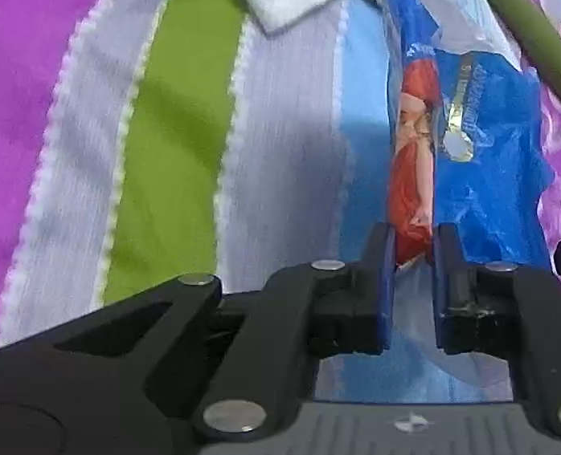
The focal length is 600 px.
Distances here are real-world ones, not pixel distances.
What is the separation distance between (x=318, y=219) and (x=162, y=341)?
198mm

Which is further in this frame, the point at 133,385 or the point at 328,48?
the point at 328,48

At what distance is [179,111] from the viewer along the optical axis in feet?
0.869

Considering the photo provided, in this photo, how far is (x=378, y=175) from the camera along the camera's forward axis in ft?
0.967

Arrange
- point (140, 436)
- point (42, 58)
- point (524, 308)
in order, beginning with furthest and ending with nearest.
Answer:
1. point (42, 58)
2. point (524, 308)
3. point (140, 436)

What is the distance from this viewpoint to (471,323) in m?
0.099

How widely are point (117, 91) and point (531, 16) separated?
0.325 metres

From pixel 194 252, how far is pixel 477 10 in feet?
0.960

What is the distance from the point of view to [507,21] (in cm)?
42.1

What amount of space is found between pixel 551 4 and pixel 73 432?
0.545 metres

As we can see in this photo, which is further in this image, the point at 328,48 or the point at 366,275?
the point at 328,48

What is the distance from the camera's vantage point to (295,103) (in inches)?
12.07

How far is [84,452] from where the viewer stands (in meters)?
0.060

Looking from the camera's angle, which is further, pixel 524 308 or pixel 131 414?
pixel 524 308

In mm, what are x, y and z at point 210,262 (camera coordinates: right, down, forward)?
(-29, 15, 245)

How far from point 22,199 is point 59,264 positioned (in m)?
0.029

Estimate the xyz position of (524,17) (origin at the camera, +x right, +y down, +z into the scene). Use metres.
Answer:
(0.185, -0.159, 0.414)

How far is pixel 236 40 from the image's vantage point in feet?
1.022

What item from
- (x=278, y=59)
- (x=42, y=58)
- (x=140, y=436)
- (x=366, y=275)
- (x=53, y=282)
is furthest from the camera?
(x=278, y=59)

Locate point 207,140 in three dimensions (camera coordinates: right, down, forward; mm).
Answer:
(-33, -38, 267)

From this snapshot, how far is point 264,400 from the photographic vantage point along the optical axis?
0.227 ft

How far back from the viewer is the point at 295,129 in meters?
0.293

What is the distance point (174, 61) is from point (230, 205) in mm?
78
